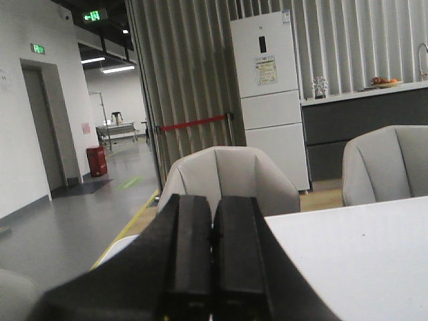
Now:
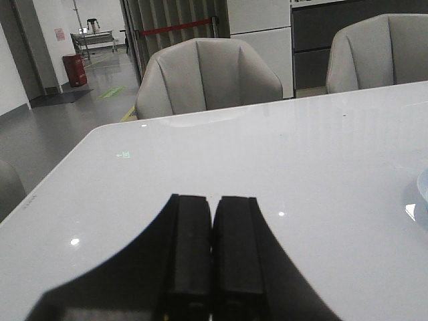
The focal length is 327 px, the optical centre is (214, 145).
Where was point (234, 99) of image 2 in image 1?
hidden
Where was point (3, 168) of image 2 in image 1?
[28, 289]
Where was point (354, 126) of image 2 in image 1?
[374, 248]
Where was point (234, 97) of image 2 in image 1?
hidden
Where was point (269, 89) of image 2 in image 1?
[286, 196]
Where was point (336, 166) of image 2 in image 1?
[361, 302]
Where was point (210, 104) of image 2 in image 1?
hidden
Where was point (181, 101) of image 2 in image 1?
hidden
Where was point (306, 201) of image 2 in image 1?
out of view
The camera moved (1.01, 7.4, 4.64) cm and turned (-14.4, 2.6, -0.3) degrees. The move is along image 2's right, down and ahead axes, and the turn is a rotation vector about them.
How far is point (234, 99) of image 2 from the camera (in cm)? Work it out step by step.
In image 1: hidden, so can't triangulate
Depth by eye: about 111.0 cm
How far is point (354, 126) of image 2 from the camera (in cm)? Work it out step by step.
In image 1: (374, 248)
Lens distortion: small
With the camera's turn undone = (374, 248) rotated by (14.4, -2.6, 0.3) degrees = (349, 162)
Disparity in y = 162 - 126 = 36 px
Pixels from centre = 162 - 145 = 17 px
Depth = (focal length * move down - pixels from centre * move ahead) / disparity = (327 * 7.4 - 17 * 4.64) / 36 = (2419.8 - 78.88) / 36 = 2340.92 / 36 = 65.0 cm
